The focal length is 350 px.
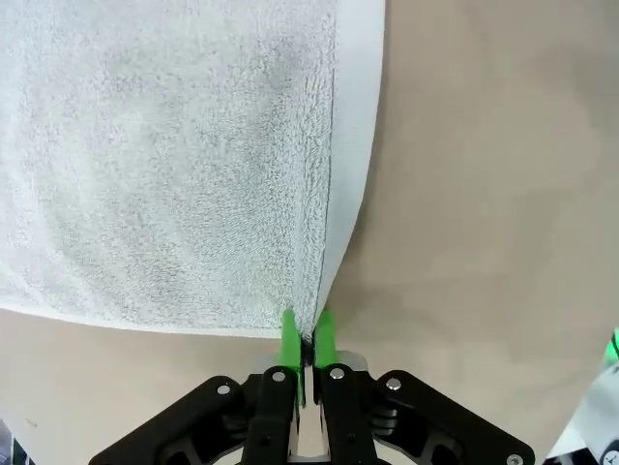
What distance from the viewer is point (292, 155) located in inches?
5.22

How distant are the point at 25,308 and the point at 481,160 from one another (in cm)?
28.4

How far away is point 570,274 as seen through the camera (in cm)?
13.8

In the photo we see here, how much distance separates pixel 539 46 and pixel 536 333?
13.7cm

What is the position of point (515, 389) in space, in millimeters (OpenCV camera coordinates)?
(119, 87, 165)

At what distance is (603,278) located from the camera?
13.6cm

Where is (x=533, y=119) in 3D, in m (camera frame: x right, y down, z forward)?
(0.091, -0.048, 0.116)

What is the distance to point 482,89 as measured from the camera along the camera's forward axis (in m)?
0.116

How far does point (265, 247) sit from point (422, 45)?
10.3cm

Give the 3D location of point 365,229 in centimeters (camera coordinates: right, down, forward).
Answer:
(2.3, -0.4, 14.1)

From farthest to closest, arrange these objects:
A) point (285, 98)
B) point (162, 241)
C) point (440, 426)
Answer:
point (162, 241) → point (285, 98) → point (440, 426)

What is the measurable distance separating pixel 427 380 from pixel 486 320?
44mm

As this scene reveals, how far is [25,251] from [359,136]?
0.203 meters

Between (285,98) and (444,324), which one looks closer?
(285,98)

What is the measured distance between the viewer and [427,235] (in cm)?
13.9

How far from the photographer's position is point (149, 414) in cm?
20.3

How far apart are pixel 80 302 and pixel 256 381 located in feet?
0.446

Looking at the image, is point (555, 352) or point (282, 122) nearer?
point (282, 122)

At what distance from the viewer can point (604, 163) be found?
0.117m

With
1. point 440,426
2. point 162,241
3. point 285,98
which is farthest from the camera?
point 162,241

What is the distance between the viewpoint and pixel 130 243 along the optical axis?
15.5 centimetres

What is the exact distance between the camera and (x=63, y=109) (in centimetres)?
13.3
